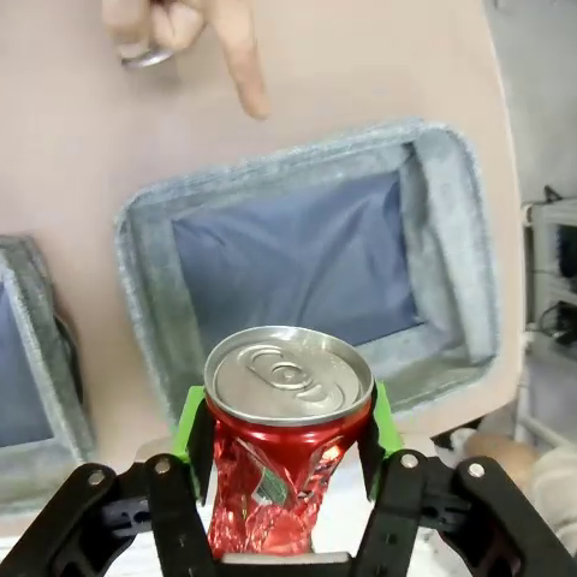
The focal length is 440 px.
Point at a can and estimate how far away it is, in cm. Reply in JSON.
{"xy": [289, 390], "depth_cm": 12.6}
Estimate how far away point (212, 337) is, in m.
0.378
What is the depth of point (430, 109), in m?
0.382
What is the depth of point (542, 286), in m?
1.398
